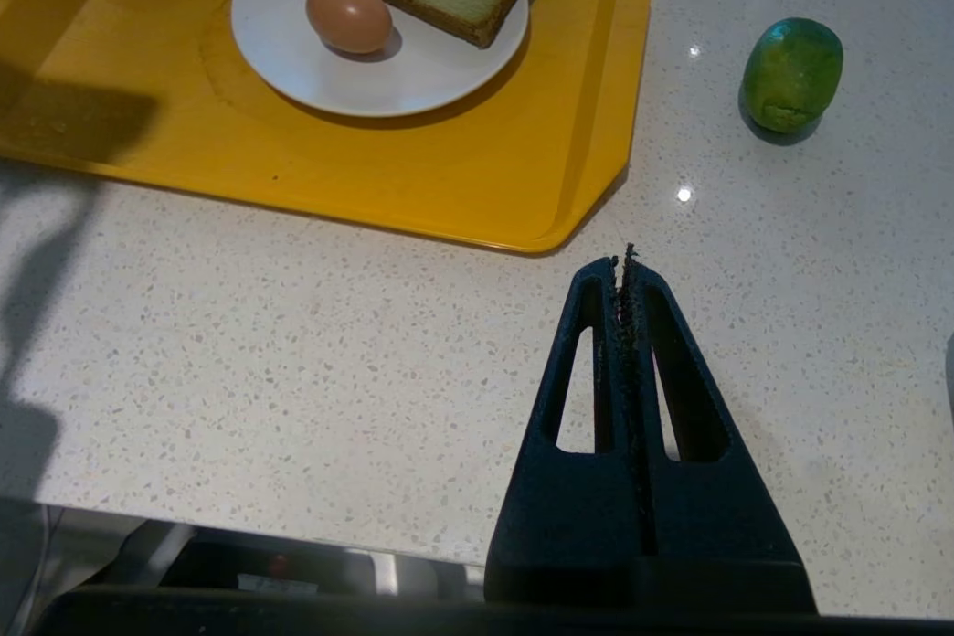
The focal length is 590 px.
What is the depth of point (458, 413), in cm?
29.1
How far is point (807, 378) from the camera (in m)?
0.30
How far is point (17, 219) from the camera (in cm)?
32.3
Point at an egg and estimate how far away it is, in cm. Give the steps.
Position in the image: (348, 13)
Opposite edges: (307, 16), (390, 16)
Apparent span = 390 - 307 = 83 px
True span ~ 4.9 cm
Distance from the camera = focal length * true span / apparent span = 590 * 4.9 / 83 = 34.8 cm
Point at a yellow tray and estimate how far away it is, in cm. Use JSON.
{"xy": [121, 95], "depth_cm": 36.1}
